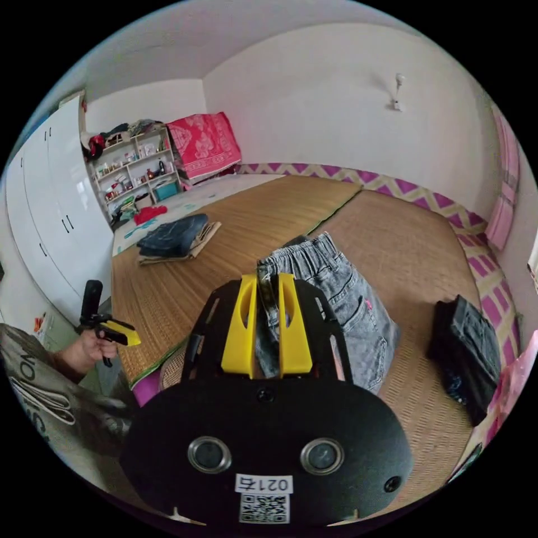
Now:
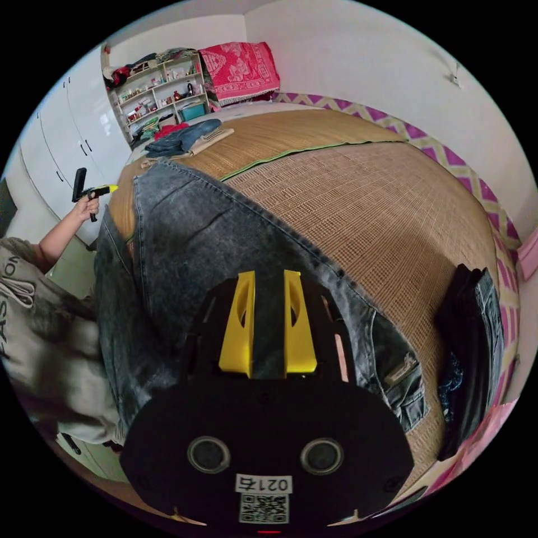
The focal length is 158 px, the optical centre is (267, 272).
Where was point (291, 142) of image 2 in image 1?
[277, 235]
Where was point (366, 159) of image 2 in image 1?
[343, 233]
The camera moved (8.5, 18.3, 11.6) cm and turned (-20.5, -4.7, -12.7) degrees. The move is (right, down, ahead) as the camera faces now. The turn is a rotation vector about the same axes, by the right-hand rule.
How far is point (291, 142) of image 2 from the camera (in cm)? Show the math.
In image 1: (277, 235)
Lens distortion: too large to triangulate
Estimated depth ~ 67.4 cm
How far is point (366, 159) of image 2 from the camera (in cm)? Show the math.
In image 1: (343, 233)
Lens distortion: too large to triangulate
Estimated depth ~ 60.0 cm
